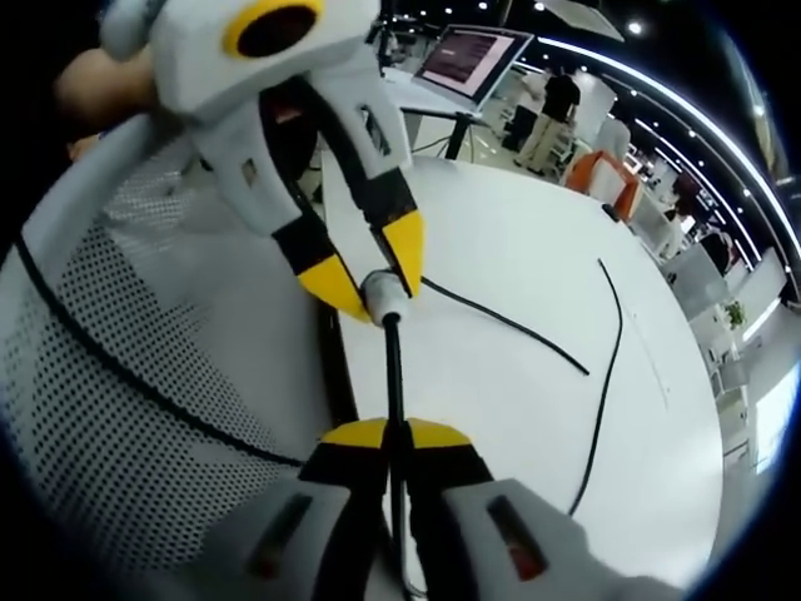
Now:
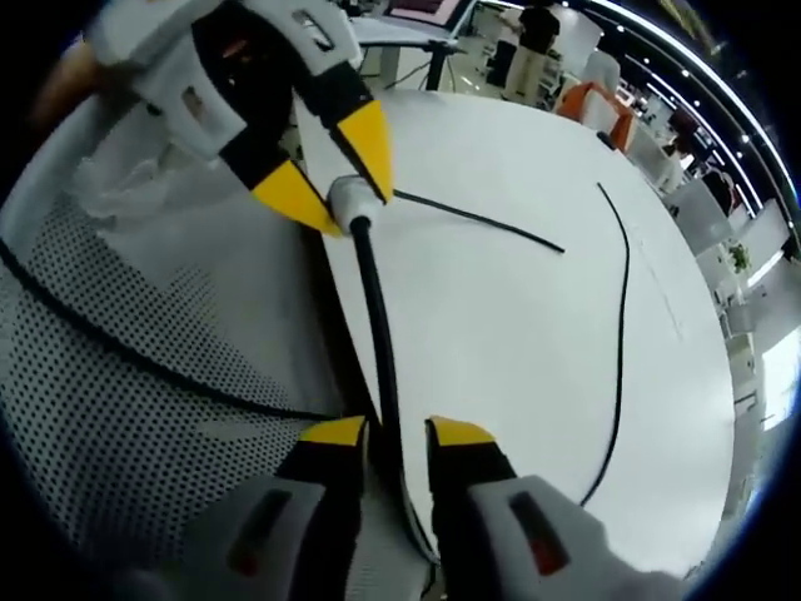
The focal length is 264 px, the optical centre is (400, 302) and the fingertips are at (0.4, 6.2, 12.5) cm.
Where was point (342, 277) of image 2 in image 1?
[353, 347]
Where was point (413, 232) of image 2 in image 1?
[431, 321]
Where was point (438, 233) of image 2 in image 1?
[452, 325]
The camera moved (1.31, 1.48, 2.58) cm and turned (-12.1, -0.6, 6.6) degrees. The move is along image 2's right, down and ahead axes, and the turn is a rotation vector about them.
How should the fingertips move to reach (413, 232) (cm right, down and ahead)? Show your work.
Match in image 1: (431, 321)
Lens distortion: too large to triangulate
Depth by eye ≈ 27.6 cm
Right of the camera ≈ 1.4 cm
Down from the camera ≈ -7.5 cm
From the fingertips = (right, down, depth) - fingertips = (1.4, -7.5, 27.6) - (0.4, 6.2, 12.5) = (1.0, -13.7, 15.1) cm
Is that point where the fingertips would close? no
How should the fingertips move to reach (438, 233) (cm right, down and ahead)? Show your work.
Match in image 1: (452, 325)
Lens distortion: too large to triangulate
Depth by eye ≈ 28.1 cm
Right of the camera ≈ 4.2 cm
Down from the camera ≈ -7.6 cm
From the fingertips = (right, down, depth) - fingertips = (4.2, -7.6, 28.1) - (0.4, 6.2, 12.5) = (3.8, -13.8, 15.6) cm
Is that point where the fingertips would close? no
